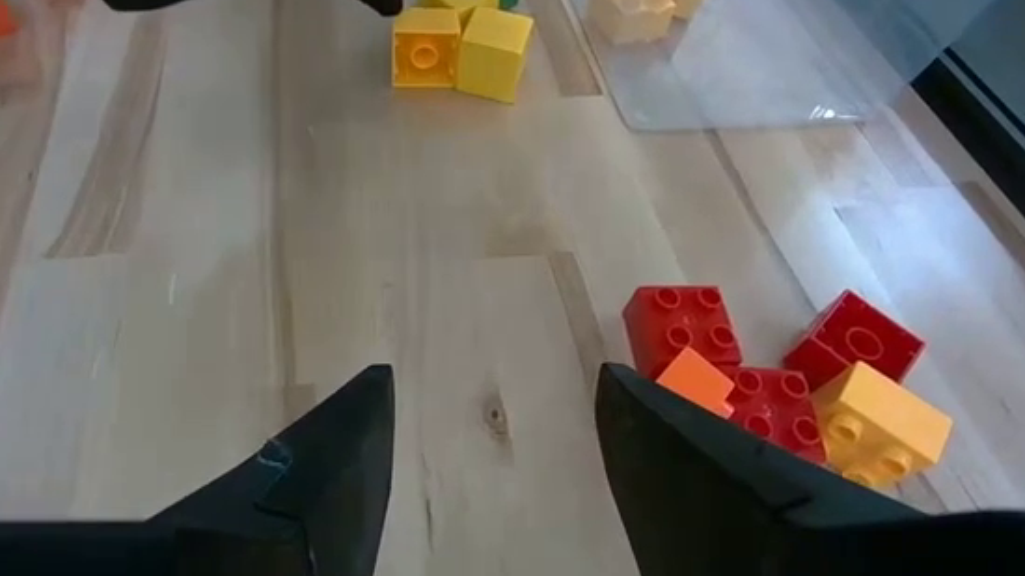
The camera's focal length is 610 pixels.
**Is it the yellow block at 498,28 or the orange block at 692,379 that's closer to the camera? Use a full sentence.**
Of the yellow block at 498,28 and the orange block at 692,379, the camera is closer to the orange block.

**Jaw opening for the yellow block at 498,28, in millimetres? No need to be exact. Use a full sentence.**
Measured across, the yellow block at 498,28 comes to 32 millimeters.

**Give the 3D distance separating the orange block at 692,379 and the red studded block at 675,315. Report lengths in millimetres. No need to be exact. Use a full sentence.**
A straight line from the orange block at 692,379 to the red studded block at 675,315 would be 32 millimeters long.

